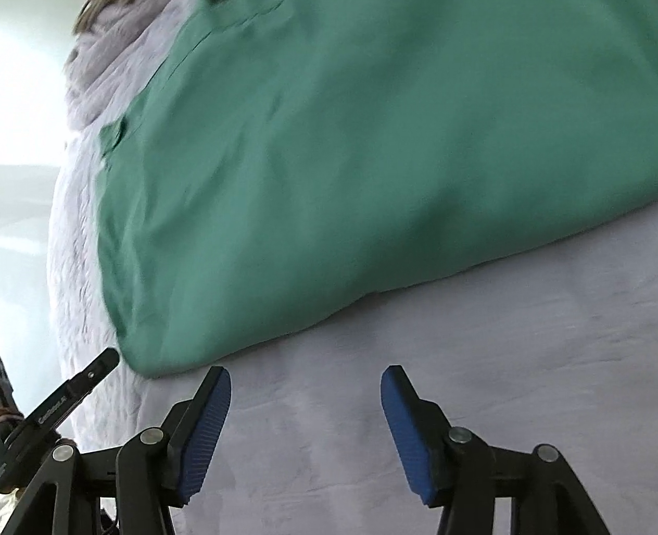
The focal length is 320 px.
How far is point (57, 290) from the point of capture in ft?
1.487

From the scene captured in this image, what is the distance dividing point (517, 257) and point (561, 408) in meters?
0.082

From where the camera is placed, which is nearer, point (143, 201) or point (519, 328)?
point (519, 328)

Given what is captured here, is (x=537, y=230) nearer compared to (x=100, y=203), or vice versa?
(x=537, y=230)

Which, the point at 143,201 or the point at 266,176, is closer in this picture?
the point at 266,176

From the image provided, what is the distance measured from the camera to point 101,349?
35.0 centimetres

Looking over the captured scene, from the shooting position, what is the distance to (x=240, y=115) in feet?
0.636

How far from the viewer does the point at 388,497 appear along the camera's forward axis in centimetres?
15.8

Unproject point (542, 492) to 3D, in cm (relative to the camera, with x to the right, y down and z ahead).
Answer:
(5.3, 5.2, 5.0)

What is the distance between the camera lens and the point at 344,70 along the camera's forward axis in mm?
159

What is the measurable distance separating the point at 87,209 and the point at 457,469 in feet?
1.777

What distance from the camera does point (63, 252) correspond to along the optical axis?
43.8 cm

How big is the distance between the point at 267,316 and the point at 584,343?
16.9 cm

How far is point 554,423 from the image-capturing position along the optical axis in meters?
0.120

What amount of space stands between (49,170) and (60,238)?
101.2cm

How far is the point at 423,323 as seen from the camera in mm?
166

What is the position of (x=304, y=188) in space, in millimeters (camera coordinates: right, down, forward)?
(-12, -41, 165)
